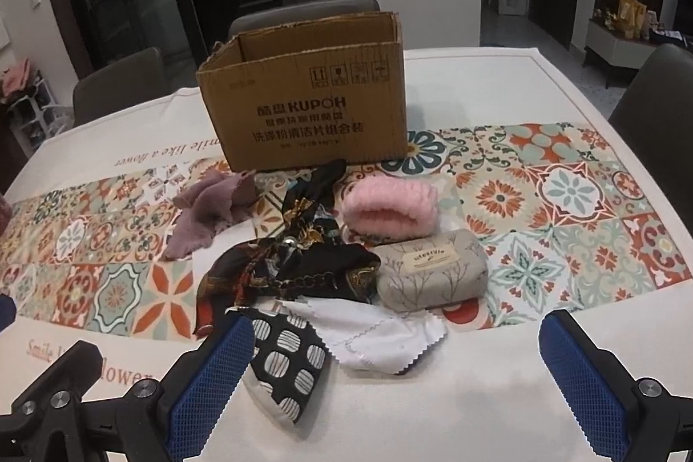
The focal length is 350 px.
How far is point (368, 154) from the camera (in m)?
0.415
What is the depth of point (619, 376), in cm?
6.9
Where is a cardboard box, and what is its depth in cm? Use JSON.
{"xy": [310, 91], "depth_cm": 34.9}
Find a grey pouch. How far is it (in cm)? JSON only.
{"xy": [440, 269], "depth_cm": 29.1}
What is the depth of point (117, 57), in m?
1.356
